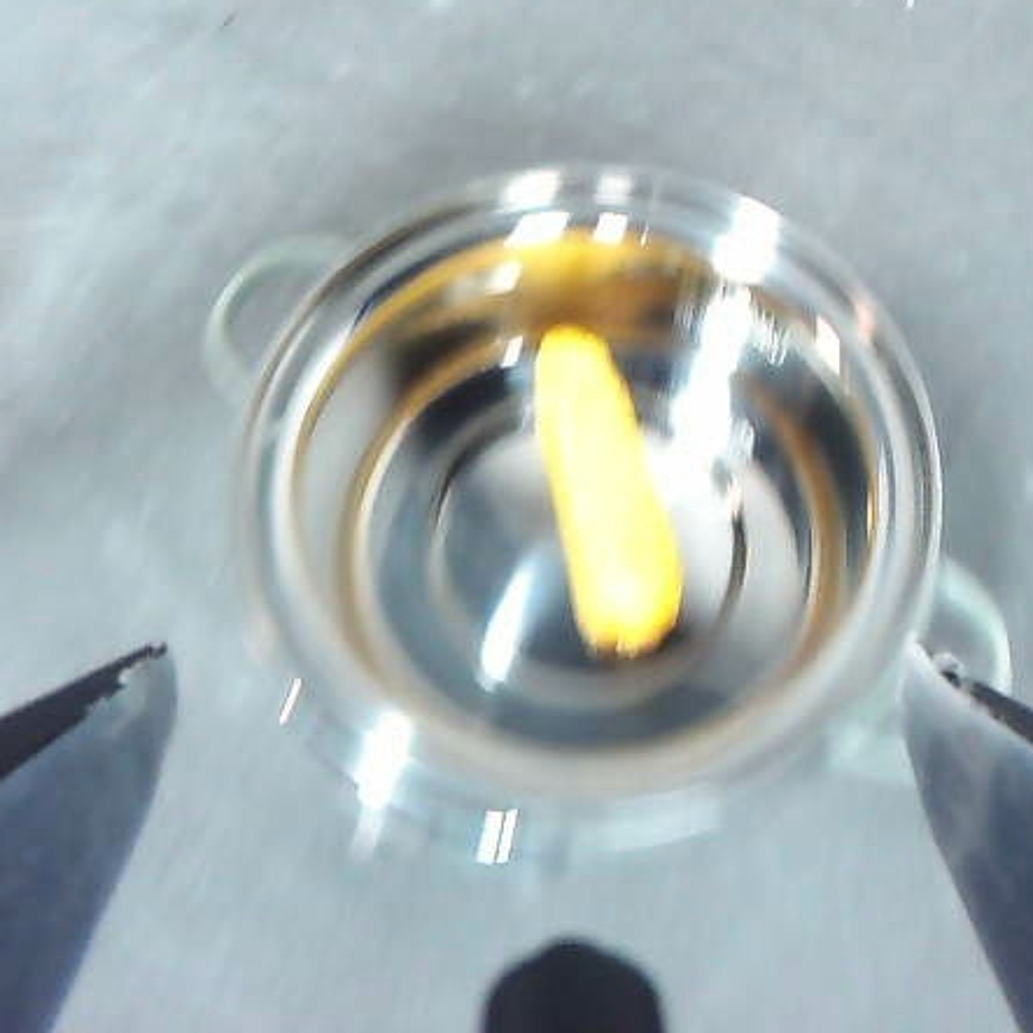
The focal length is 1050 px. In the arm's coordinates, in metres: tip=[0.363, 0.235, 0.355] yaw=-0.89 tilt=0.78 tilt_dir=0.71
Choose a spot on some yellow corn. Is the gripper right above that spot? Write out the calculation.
Yellow corn: at (605, 486)
Where the gripper would land: (570, 820)
Gap right in the image ≈ 0.011 m
Gap up in the image ≈ 0.120 m
Image right, in the arm's axes = (cos(yaw), sin(yaw)) = (cos(-0.89), sin(-0.89)) = (0.629, -0.777)
Image up, in the arm's axes = (-sin(yaw), cos(yaw)) = (0.777, 0.629)
Move = gap right × image right + gap up × image up = 0.011 × (0.629, -0.777) + 0.120 × (0.777, 0.629) = (0.100, 0.067) m
Target = tip + move = (0.363, 0.235) + (0.100, 0.067) = (0.463, 0.302) m
Length of the move = √(0.100² + 0.067²) = 0.120 m
Lined up (within 0.02 m)? 0.120 ≥ 0.02, so no
